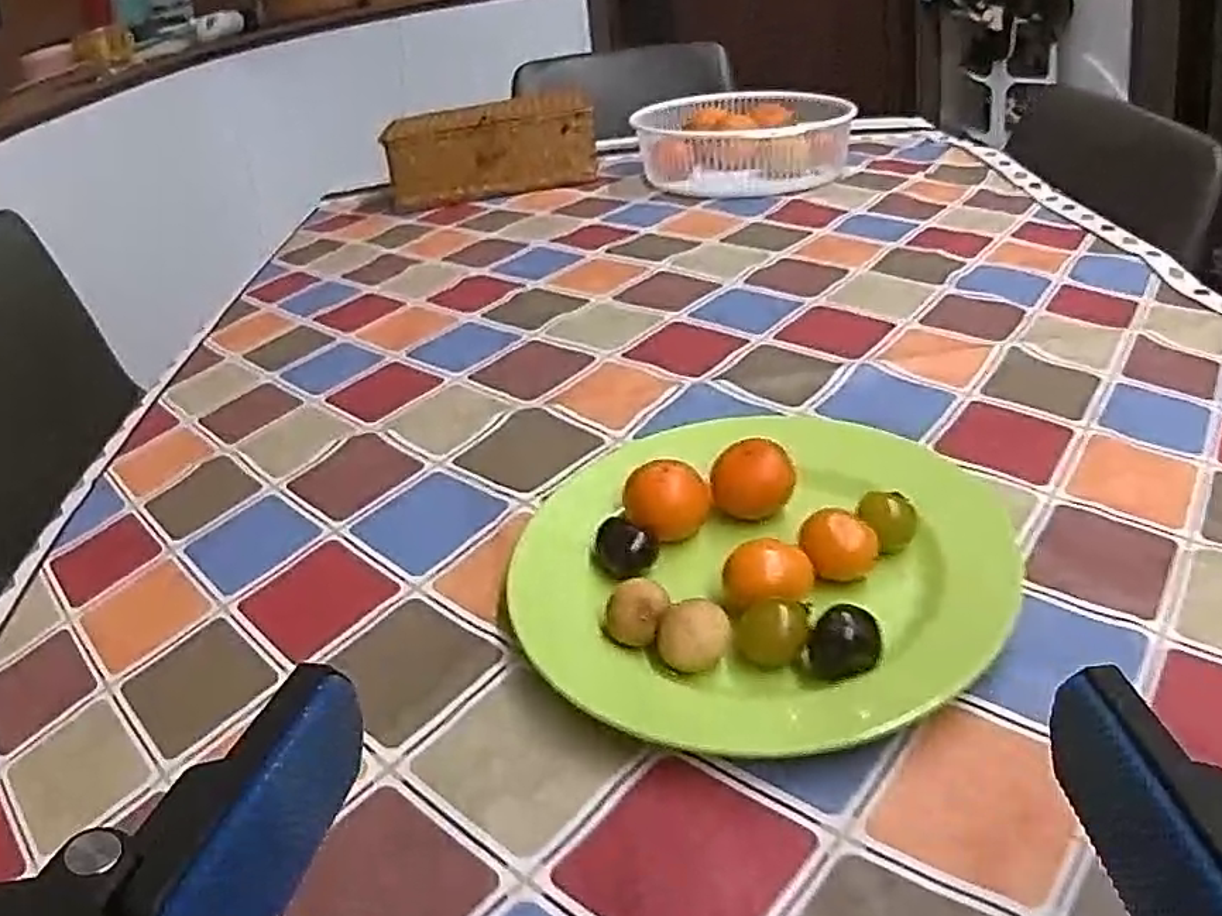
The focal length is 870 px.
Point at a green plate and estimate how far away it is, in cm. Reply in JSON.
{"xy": [940, 611], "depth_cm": 34.0}
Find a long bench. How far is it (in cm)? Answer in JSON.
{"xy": [222, 117], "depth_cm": 170.0}
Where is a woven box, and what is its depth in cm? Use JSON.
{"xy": [490, 147], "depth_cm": 96.2}
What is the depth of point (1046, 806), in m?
0.27
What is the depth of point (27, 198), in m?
0.98
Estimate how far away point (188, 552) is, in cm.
42.4
